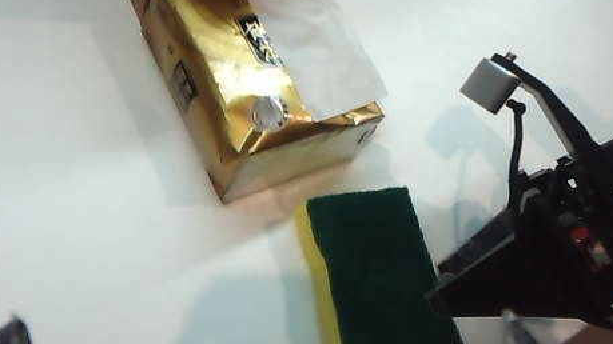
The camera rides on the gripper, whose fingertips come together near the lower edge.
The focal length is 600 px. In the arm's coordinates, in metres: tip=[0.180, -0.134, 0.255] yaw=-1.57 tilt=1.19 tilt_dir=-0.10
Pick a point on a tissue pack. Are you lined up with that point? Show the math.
Tissue pack: pixel (255, 138)
Where the gripper would land if it went straight down: below the picture
Offset right in the picture ≈ 0.017 m
Offset up in the picture ≈ 0.158 m
Picture right, in the arm's axes = (cos(yaw), sin(yaw)) = (cos(-1.57), sin(-1.57)) = (0.001, -1.000)
Picture up, in the arm's axes = (-sin(yaw), cos(yaw)) = (1.000, 0.001)
Move = offset right × picture right + offset up × picture up = 0.017 × (0.001, -1.000) + 0.158 × (1.000, 0.001) = (0.158, -0.017) m
New position = tip + move = (0.180, -0.134) + (0.158, -0.017) = (0.338, -0.151) m
Distance to move = √(0.158² + (-0.017)²) = 0.159 m
Lined up (within 0.02 m)? 0.159 ≥ 0.02, so no
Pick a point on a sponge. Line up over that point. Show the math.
Sponge: pixel (359, 238)
Where the gripper would land if it went straight down: below the picture
Offset right in the picture ≈ 0.088 m
Offset up in the picture ≈ 0.127 m
Picture right, in the arm's axes = (cos(yaw), sin(yaw)) = (cos(-1.57), sin(-1.57)) = (0.001, -1.000)
Picture up, in the arm's axes = (-sin(yaw), cos(yaw)) = (1.000, 0.001)
Move = offset right × picture right + offset up × picture up = 0.088 × (0.001, -1.000) + 0.127 × (1.000, 0.001) = (0.127, -0.088) m
New position = tip + move = (0.180, -0.134) + (0.127, -0.088) = (0.307, -0.222) m
Distance to move = √(0.127² + (-0.088)²) = 0.155 m
Lined up to begin with (within 0.02 m)? 0.155 ≥ 0.02, so no
